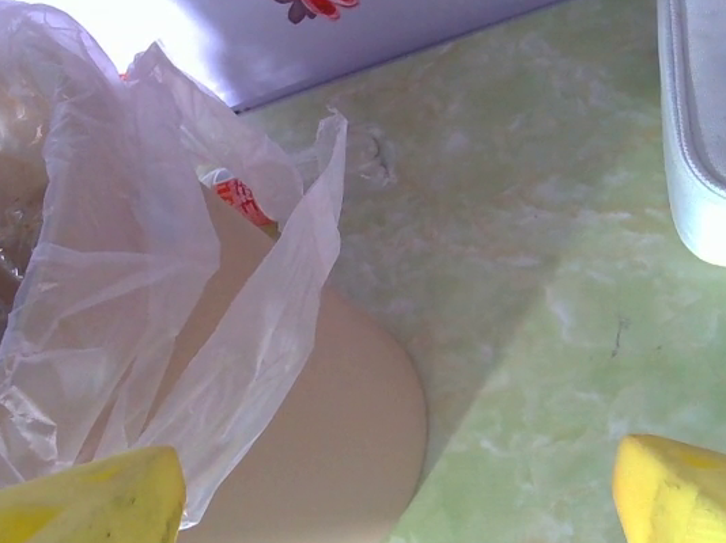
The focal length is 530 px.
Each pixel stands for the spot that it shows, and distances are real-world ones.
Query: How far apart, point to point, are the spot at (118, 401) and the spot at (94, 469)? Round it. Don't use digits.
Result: five centimetres
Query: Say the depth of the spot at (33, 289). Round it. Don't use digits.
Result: thirteen centimetres
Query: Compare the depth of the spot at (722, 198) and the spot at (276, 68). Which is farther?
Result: the spot at (276, 68)
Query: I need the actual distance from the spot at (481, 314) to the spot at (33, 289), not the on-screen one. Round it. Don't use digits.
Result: thirty centimetres
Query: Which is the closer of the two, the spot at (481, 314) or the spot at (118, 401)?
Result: the spot at (118, 401)
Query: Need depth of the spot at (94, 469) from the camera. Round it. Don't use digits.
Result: eight centimetres
